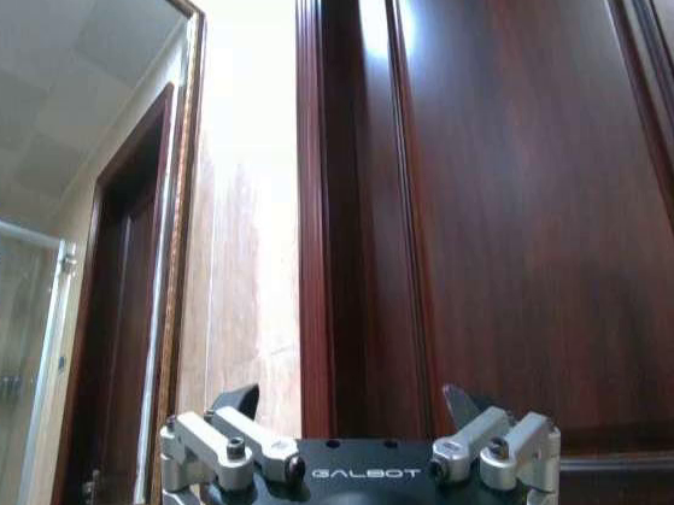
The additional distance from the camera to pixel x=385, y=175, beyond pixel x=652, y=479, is 15 inches.
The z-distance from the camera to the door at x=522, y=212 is 25 inches.
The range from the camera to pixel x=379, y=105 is 35 inches.
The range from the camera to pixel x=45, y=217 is 87 inches.
